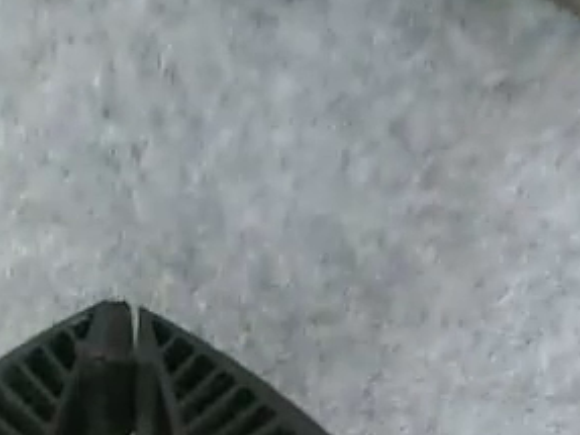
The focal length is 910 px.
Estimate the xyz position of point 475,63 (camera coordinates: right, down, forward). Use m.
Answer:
(0.048, -0.040, 0.242)

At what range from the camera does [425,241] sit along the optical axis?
0.253 m

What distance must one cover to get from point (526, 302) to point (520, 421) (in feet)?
0.119

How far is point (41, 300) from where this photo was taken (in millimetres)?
245

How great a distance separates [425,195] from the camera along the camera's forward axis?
25.0 cm

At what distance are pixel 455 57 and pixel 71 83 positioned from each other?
10.0cm

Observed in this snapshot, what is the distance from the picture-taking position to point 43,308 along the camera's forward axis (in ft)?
0.804

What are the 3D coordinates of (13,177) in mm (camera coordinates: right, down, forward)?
(-73, -11, 234)

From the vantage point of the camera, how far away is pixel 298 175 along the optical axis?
0.244 meters

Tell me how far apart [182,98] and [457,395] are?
115 millimetres

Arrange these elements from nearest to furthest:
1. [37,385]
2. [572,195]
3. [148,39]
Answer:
1. [37,385]
2. [148,39]
3. [572,195]

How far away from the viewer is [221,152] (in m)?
0.240

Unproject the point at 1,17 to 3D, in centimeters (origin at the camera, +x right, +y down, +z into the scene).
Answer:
(-7.3, -5.1, 22.3)

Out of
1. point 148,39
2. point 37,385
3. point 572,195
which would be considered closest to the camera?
point 37,385

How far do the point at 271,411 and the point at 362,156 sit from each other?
5.56 inches

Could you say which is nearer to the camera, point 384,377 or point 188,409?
point 188,409

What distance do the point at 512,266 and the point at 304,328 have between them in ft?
0.195

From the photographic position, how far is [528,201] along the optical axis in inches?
10.00

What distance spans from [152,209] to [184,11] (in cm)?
5.3

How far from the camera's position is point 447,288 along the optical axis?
0.846 ft

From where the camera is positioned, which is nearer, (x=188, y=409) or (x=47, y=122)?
(x=188, y=409)

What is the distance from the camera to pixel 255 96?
236 millimetres
